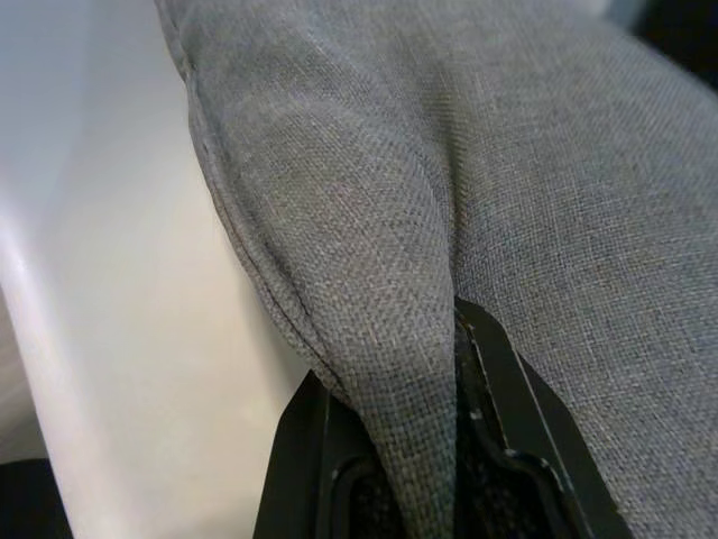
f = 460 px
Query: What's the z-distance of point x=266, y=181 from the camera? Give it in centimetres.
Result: 9cm.
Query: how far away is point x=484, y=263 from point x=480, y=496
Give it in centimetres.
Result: 5cm.
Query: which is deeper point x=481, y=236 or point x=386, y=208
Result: Point x=481, y=236.
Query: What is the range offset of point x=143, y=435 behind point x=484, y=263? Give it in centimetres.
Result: 7cm.
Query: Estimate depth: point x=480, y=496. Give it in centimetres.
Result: 6cm.
